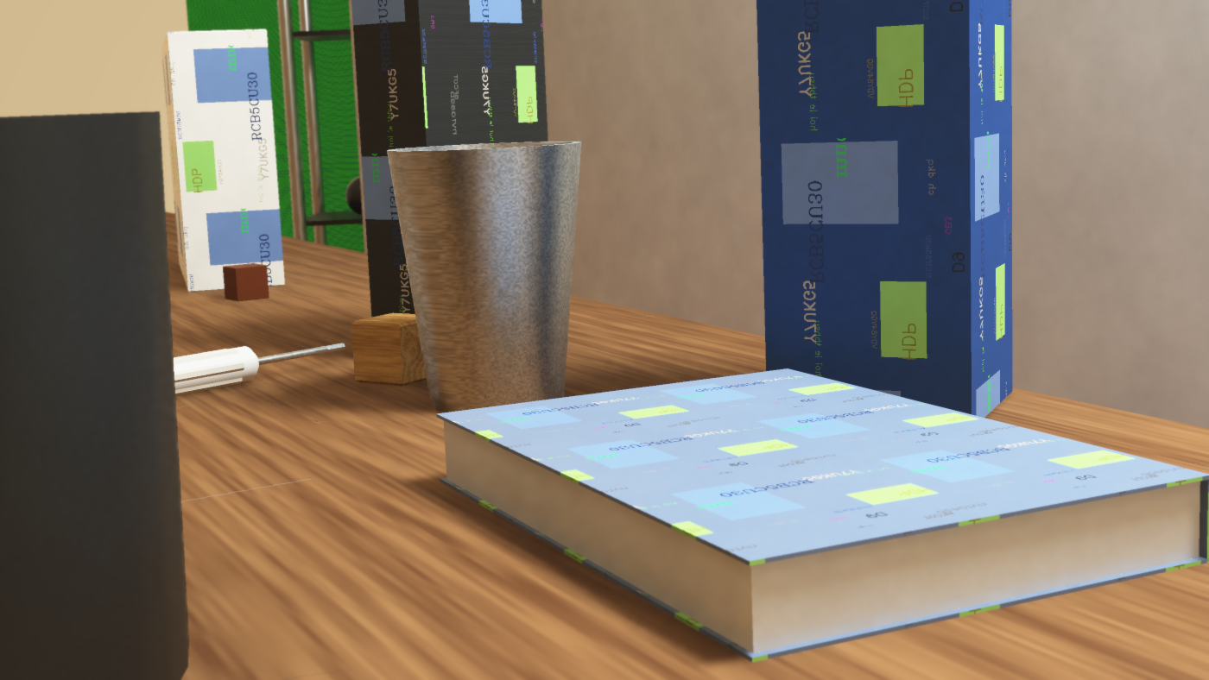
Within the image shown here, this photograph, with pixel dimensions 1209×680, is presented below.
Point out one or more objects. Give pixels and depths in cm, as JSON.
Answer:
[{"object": "box", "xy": [222, 154], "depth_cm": 102.5}, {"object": "block", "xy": [245, 282], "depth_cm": 97.2}]

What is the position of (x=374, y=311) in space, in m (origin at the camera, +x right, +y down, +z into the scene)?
(-0.104, -0.013, 0.715)

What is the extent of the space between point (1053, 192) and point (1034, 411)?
44.4 cm

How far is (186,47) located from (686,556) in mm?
759

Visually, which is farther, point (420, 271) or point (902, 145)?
point (420, 271)

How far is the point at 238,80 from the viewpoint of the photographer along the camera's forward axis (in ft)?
3.352

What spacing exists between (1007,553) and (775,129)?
0.223 metres

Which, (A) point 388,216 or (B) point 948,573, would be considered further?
(A) point 388,216

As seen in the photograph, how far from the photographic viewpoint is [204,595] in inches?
15.03

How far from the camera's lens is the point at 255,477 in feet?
1.647

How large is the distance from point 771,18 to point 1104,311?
1.574ft

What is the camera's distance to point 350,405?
618 mm

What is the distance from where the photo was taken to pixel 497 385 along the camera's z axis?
584 mm

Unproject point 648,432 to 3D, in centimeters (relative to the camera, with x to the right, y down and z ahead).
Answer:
(1.2, 2.6, 44.3)

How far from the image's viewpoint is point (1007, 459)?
39.5 centimetres

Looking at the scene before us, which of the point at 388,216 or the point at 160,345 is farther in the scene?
the point at 388,216

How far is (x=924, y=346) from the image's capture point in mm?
527

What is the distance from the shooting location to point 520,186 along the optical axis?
1.865ft
